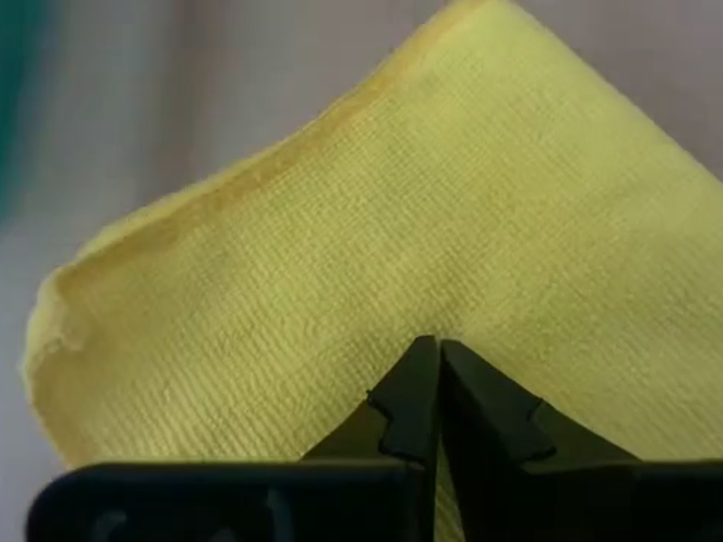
The surface at column 615, row 51 — depth?

Roughly 11.5 cm.

Is the surface at column 237, row 441 more than 6 cm from where the picture was taken?

Yes.

How far off is the surface at column 253, row 392 from whoever took this picture?

Roughly 10.2 cm.

Roughly how far is the surface at column 253, row 392 from the surface at column 59, row 328 in the actual scene?

Roughly 4.3 cm.

Report the depth value at the surface at column 92, row 315.

Roughly 10.8 cm.

Please determine how far apart the surface at column 11, row 313 and the surface at column 92, row 315 are.

Roughly 1.6 cm.

